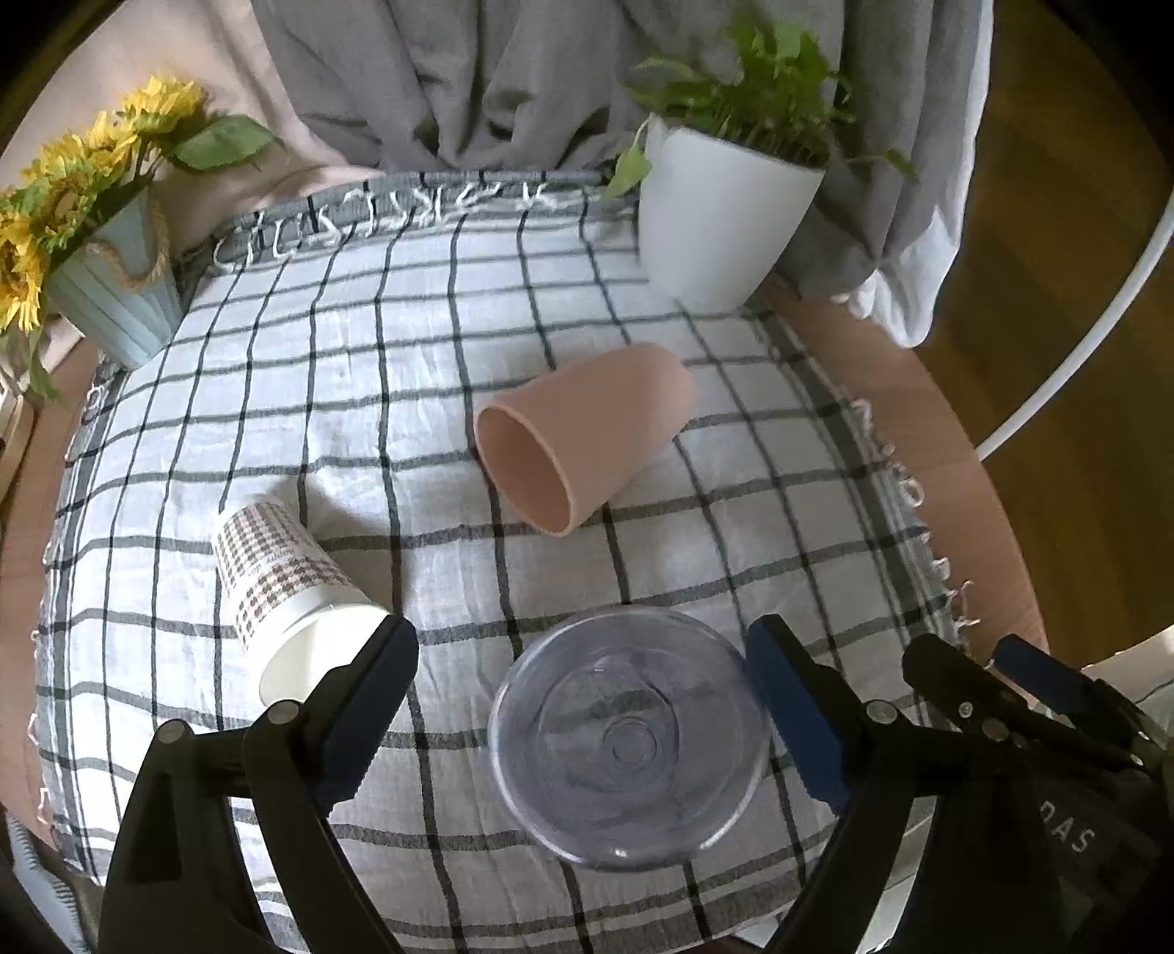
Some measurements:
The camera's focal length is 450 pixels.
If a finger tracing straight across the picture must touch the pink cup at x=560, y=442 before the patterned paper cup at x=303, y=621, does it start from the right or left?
Right
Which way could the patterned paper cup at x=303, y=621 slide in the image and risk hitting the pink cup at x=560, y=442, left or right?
Right
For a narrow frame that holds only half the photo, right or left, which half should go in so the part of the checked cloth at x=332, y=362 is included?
Left
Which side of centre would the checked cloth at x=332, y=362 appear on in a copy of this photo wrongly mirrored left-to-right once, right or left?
Right
